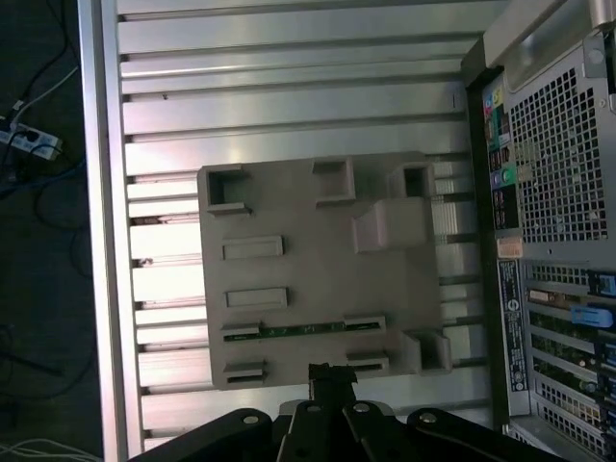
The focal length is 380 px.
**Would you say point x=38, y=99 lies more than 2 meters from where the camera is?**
No.

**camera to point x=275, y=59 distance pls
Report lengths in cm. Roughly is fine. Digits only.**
37

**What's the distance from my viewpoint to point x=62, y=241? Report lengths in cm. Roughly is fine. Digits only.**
116

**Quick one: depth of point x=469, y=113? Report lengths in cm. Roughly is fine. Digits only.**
35

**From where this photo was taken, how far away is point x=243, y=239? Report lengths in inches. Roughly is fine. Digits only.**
13

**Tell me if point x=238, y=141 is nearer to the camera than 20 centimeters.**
No.

